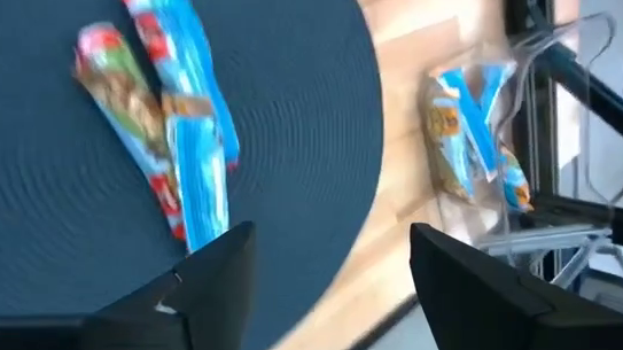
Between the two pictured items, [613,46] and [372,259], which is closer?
[372,259]

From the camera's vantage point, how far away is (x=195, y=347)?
2.40 inches

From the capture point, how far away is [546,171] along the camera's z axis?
1.713 feet

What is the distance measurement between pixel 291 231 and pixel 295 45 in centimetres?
14.8

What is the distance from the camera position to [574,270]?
1.350 ft

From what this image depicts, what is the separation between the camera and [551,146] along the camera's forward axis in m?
0.512

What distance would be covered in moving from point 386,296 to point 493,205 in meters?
0.200

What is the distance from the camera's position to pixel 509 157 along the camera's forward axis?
0.435m

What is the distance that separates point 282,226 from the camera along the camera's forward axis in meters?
0.305

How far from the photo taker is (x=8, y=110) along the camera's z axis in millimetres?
191

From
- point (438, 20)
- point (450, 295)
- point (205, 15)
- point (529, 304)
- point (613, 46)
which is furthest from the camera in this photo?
point (613, 46)

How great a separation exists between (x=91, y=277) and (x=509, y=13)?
486 millimetres

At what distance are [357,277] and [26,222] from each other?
275mm

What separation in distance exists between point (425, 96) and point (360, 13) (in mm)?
107

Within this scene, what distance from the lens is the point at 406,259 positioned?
40.8cm

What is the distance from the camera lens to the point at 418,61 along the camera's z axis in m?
0.363

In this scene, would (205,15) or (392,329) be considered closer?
(205,15)

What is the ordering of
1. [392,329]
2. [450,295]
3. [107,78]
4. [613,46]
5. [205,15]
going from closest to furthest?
[450,295], [107,78], [205,15], [392,329], [613,46]

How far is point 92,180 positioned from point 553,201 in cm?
53.3

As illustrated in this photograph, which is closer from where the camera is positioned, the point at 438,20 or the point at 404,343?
the point at 438,20

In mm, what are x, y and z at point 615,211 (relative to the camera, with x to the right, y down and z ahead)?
(353, 43, 440)

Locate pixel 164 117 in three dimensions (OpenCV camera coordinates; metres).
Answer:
(-0.088, -0.034, 0.218)

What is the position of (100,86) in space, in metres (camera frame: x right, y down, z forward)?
(-0.117, -0.049, 0.200)
